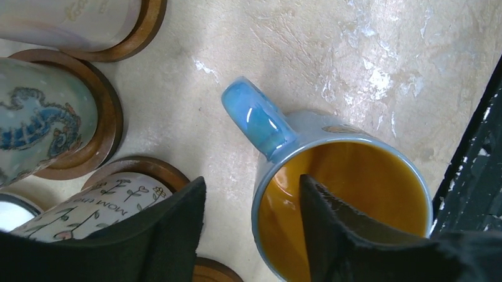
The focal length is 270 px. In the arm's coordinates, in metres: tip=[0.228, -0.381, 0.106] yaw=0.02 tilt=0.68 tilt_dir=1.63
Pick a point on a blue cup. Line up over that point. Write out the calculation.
Blue cup: at (281, 135)
Going straight down, the gripper lands at: (254, 180)
Offset right in the picture: about 0.014 m
Offset up in the picture: about 0.028 m
Picture right, in the arm's axes = (cos(yaw), sin(yaw)) = (cos(0.02), sin(0.02)) = (1.000, 0.020)
Picture up, in the arm's axes = (-sin(yaw), cos(yaw)) = (-0.020, 1.000)
Move = offset right * picture right + offset up * picture up = 0.014 * (1.000, 0.020) + 0.028 * (-0.020, 1.000) = (0.013, 0.028) m
Goal = tip + move = (0.228, -0.381) + (0.013, 0.028) = (0.241, -0.353) m
Distance to move = sqrt(0.013^2 + 0.028^2) = 0.031 m
Lined up before the move (within 0.02 m)? 0.031 >= 0.02, so no
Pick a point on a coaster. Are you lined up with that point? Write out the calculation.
Coaster: at (74, 166)
Going straight down, the gripper lands at: (254, 180)
Offset right in the picture: about -0.160 m
Offset up in the picture: about -0.015 m, ignoring height (the point only appears above the landing spot because of the viewpoint)
Picture right, in the arm's axes = (cos(yaw), sin(yaw)) = (cos(0.02), sin(0.02)) = (1.000, 0.020)
Picture up, in the arm's axes = (-sin(yaw), cos(yaw)) = (-0.020, 1.000)
Move = offset right * picture right + offset up * picture up = -0.160 * (1.000, 0.020) + (-0.015) * (-0.020, 1.000) = (-0.160, -0.018) m
Goal = tip + move = (0.228, -0.381) + (-0.160, -0.018) = (0.068, -0.399) m
Distance to move = sqrt((-0.160)^2 + (-0.018)^2) = 0.161 m
Lined up (within 0.02 m)? 0.161 >= 0.02, so no
